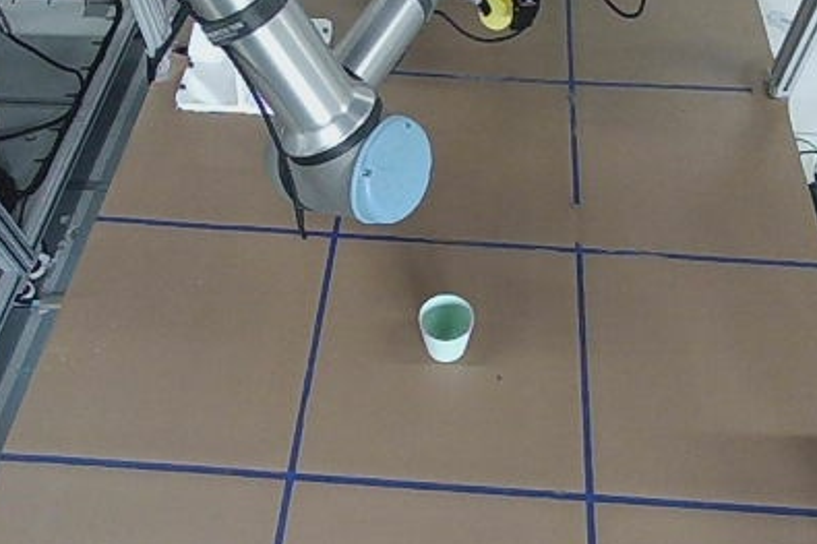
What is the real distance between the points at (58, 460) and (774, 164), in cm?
123.0
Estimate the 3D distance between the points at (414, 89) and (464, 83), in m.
0.10
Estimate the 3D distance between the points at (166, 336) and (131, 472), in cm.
21.1
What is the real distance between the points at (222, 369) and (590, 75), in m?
0.88
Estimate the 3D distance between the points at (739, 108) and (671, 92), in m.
0.13
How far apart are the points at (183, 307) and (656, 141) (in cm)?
86.4
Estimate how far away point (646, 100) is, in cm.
144.5
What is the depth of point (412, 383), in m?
1.10
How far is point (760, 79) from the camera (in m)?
1.45
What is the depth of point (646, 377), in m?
1.11
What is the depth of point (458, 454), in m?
1.04
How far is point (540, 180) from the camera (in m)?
1.32
